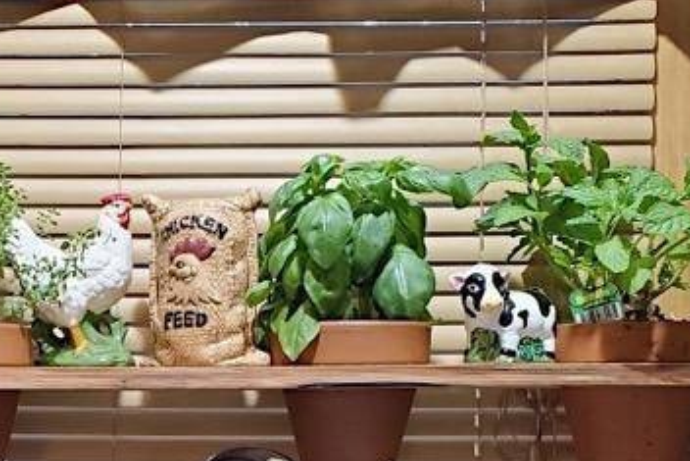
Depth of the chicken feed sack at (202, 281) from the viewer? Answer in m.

1.42 meters.

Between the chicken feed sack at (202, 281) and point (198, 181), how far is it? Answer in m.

0.15 meters.

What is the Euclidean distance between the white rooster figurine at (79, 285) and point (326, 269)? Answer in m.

0.18 meters.

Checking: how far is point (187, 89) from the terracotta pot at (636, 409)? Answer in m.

0.43 meters.

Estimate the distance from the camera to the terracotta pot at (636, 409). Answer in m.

1.39 meters.

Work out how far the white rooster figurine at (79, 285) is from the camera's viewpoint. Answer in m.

1.42 meters.

